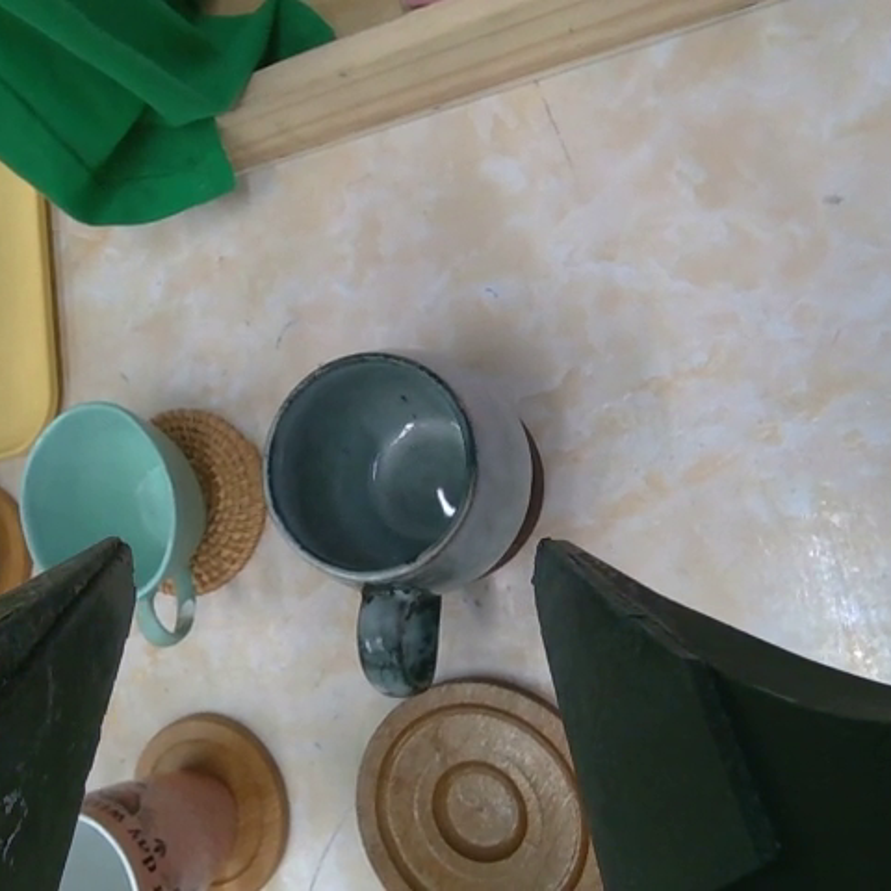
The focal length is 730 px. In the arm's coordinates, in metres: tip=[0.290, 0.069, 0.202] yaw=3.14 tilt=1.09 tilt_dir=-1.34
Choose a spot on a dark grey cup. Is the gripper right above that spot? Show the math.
Dark grey cup: pixel (398, 464)
Spot straight below the gripper: (472, 561)
Offset right in the image ≈ -0.047 m
Offset up in the image ≈ 0.045 m
Image right, in the arm's axes = (cos(yaw), sin(yaw)) = (cos(3.14), sin(3.14)) = (-1.000, 0.002)
Image up, in the arm's axes = (-sin(yaw), cos(yaw)) = (-0.002, -1.000)
Move = offset right × image right + offset up × image up = -0.047 × (-1.000, 0.002) + 0.045 × (-0.002, -1.000) = (0.047, -0.045) m
Goal = tip + move = (0.290, 0.069) + (0.047, -0.045) = (0.337, 0.024) m
Length of the move = √(0.047² + (-0.045)²) = 0.065 m
Lined up (within 0.02 m)? 0.065 ≥ 0.02, so no
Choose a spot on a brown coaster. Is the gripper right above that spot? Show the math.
Brown coaster: pixel (216, 747)
Spot straight below the gripper: (472, 561)
Offset right in the image ≈ -0.149 m
Offset up in the image ≈ -0.089 m
Image right, in the arm's axes = (cos(yaw), sin(yaw)) = (cos(3.14), sin(3.14)) = (-1.000, 0.002)
Image up, in the arm's axes = (-sin(yaw), cos(yaw)) = (-0.002, -1.000)
Move = offset right × image right + offset up × image up = -0.149 × (-1.000, 0.002) + (-0.089) × (-0.002, -1.000) = (0.149, 0.089) m
Goal = tip + move = (0.290, 0.069) + (0.149, 0.089) = (0.439, 0.158) m
Length of the move = √(0.149² + 0.089²) = 0.174 m
Lined up (within 0.02 m)? 0.174 ≥ 0.02, so no
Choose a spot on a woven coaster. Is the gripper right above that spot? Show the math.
Woven coaster: pixel (225, 463)
Spot straight below the gripper: (472, 561)
Offset right in the image ≈ -0.143 m
Offset up in the image ≈ 0.052 m
Image right, in the arm's axes = (cos(yaw), sin(yaw)) = (cos(3.14), sin(3.14)) = (-1.000, 0.002)
Image up, in the arm's axes = (-sin(yaw), cos(yaw)) = (-0.002, -1.000)
Move = offset right × image right + offset up × image up = -0.143 × (-1.000, 0.002) + 0.052 × (-0.002, -1.000) = (0.143, -0.052) m
Goal = tip + move = (0.290, 0.069) + (0.143, -0.052) = (0.433, 0.017) m
Length of the move = √(0.143² + (-0.052)²) = 0.152 m
Lined up (within 0.02 m)? 0.152 ≥ 0.02, so no
